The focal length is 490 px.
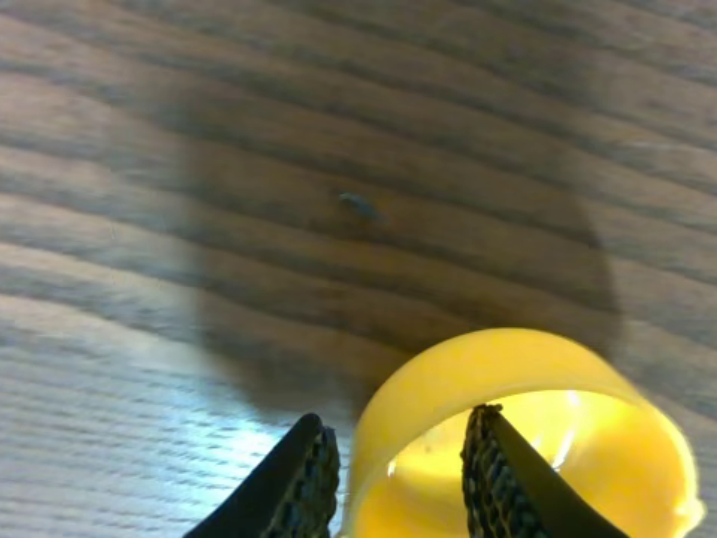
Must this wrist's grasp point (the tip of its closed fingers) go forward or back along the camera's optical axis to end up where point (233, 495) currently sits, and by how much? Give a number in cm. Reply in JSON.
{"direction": "back", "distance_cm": 3.0}

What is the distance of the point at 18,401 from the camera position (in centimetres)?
11.2

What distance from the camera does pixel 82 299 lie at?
0.107 meters

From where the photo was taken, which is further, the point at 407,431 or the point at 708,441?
the point at 708,441

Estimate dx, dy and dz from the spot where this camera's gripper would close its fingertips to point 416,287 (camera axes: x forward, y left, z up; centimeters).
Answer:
(1.2, -0.5, 3.0)

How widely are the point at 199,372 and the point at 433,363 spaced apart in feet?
0.171

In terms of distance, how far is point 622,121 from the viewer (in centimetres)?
10.0

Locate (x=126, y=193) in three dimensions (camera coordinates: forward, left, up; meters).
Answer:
(0.103, 0.047, 0.015)

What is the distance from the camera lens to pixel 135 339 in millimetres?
109

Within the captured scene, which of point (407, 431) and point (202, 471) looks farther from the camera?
point (202, 471)

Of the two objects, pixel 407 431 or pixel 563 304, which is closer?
pixel 407 431

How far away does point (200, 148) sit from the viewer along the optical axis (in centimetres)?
10.1

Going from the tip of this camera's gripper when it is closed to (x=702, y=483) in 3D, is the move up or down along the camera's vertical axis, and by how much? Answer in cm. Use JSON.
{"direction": "down", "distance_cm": 2.3}

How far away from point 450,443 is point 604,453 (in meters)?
0.035

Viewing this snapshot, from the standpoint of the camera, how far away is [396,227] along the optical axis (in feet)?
0.343

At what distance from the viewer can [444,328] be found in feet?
0.359

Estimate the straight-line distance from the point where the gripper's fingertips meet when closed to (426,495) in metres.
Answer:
0.022

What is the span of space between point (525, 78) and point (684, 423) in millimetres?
95

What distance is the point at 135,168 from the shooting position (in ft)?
0.333

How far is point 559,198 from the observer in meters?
0.103

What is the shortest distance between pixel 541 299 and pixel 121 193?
0.304ft

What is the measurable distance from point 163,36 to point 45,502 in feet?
0.349

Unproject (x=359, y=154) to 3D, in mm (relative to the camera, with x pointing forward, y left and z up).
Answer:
(101, 0, 24)

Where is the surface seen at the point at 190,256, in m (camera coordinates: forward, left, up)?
(0.105, 0.035, 0.003)

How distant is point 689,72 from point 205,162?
0.104m
